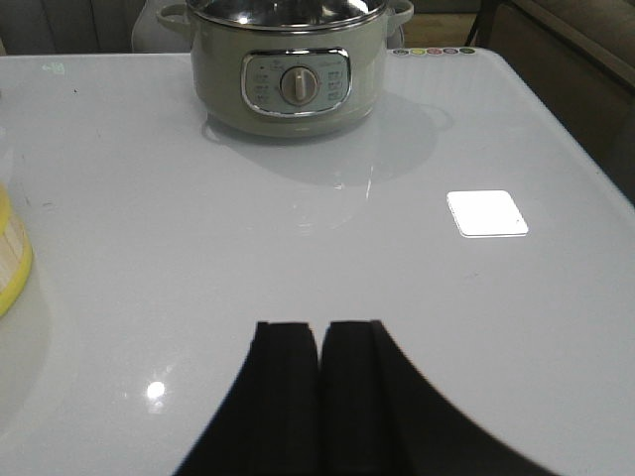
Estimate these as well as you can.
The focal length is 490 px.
1. Quick one: depth of the surface at (x=179, y=269), in centimeters? Tell me briefly.
Roughly 44.1 centimetres.
2. At what distance from the camera does the surface at (x=414, y=415) appear, in centimeters? Tell me briefly.
Roughly 8.0 centimetres from the viewpoint.
3. 20 centimetres — is the surface at (x=493, y=288) closer than that to the camera? (yes/no)
no
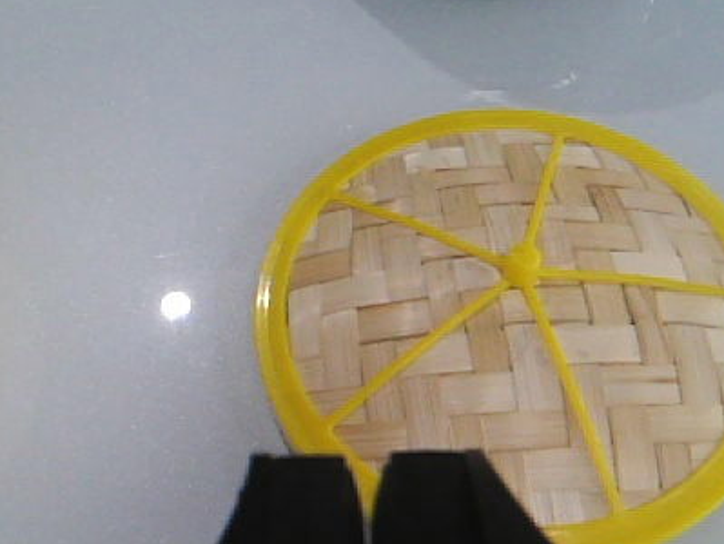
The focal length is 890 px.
4. Quick one: depth of the surface at (x=481, y=64), in centimeters? Tell me briefly.
Roughly 49.2 centimetres.
5. At what distance from the camera does the surface at (x=719, y=17) appear, in centimeters? Tell me briefly.
Roughly 51.0 centimetres from the viewpoint.
6. 74 centimetres — is the surface at (x=313, y=102) closer than that to the camera? (yes/no)
yes
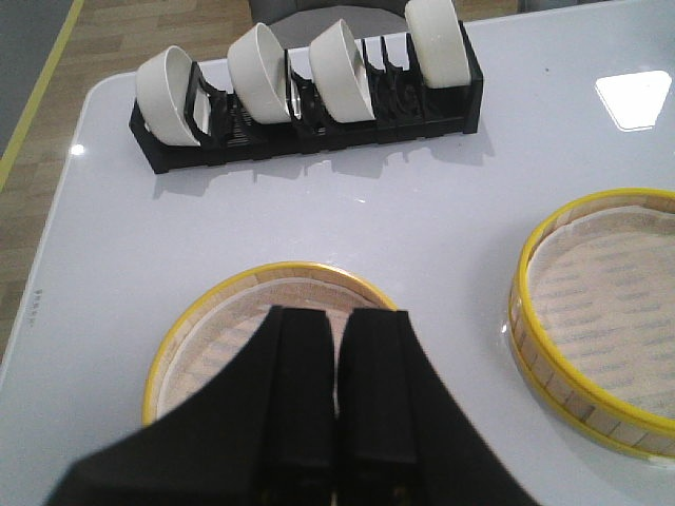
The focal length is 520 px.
7. Quick one: depth of the surface at (x=203, y=326), in centimeters? Tell me briefly.
Roughly 46.6 centimetres.
8. At what distance from the camera does the surface at (x=575, y=490) appear, in centimeters? Tell me briefly.
Roughly 38.6 centimetres from the viewpoint.
9. 70 centimetres — is the surface at (x=121, y=341) closer than that to the camera? (yes/no)
yes
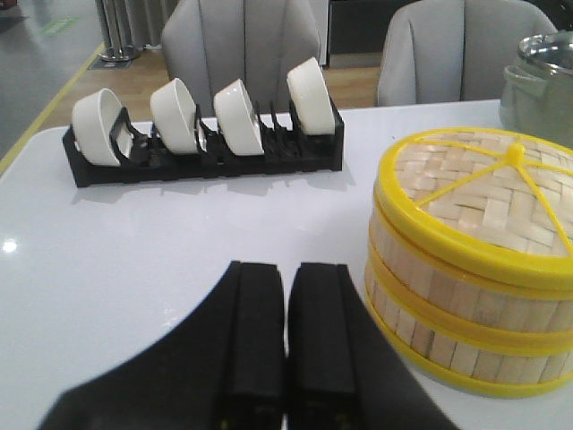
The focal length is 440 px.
10. Quick one: depth of the surface at (x=301, y=52), in centimeters? Tell me briefly.
Roughly 134.2 centimetres.
11. At what distance from the camera does the surface at (x=473, y=372) appear, in centimeters? Tell me briefly.
Roughly 36.6 centimetres from the viewpoint.
12. 30 centimetres — is the surface at (x=93, y=146) closer than that to the camera? (yes/no)
no
